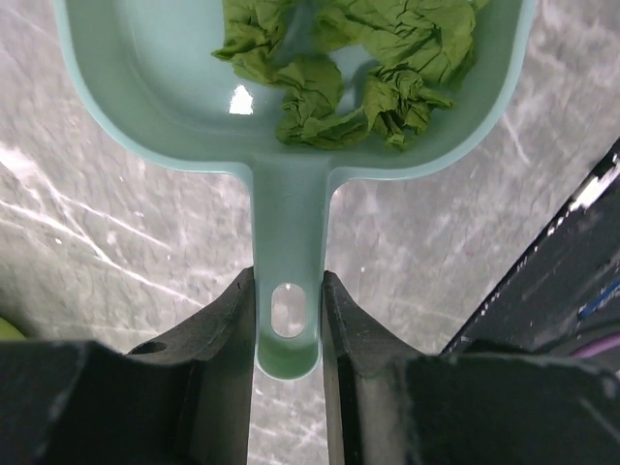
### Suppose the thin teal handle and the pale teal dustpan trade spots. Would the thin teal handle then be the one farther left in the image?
yes

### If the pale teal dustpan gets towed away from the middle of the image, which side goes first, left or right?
left

